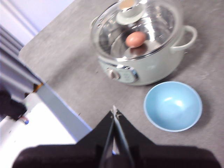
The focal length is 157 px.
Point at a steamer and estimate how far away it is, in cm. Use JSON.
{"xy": [146, 67], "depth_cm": 36.6}
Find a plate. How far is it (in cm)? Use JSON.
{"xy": [173, 106], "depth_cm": 39.1}
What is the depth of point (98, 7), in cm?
76.7
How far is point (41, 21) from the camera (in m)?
1.44
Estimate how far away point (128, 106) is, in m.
0.45
